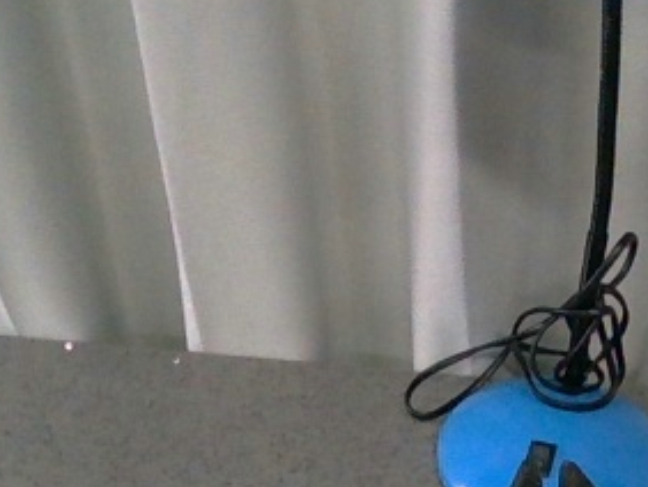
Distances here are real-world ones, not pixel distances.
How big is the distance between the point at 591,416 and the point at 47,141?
0.386 m

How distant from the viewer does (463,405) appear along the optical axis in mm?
557

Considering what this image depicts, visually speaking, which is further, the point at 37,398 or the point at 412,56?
the point at 37,398

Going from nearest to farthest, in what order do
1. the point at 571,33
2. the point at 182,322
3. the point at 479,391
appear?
the point at 571,33
the point at 479,391
the point at 182,322

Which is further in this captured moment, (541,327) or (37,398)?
(37,398)

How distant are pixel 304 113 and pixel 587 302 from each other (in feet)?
0.677

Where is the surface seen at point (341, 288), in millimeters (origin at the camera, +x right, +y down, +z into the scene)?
(13, 32, 643)

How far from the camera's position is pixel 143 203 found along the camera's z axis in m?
0.657

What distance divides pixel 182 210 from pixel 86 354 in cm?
13.9

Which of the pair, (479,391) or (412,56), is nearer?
(412,56)

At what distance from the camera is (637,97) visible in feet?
1.647

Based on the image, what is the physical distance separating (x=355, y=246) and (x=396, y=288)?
40 millimetres

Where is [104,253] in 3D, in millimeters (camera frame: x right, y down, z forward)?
(-154, 8, 680)

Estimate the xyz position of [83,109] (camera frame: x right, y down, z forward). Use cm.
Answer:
(-15.6, -8.8, 63.2)

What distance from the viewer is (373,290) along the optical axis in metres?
0.643

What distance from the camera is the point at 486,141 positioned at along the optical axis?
52.9 centimetres

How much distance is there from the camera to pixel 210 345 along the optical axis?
25.47 inches

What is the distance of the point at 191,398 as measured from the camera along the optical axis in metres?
0.603

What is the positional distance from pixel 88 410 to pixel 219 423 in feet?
0.282

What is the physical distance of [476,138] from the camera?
0.526m

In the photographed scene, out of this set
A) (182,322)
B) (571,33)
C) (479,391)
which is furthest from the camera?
(182,322)

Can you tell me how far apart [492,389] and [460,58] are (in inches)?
8.02

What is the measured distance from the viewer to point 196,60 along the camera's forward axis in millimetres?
539
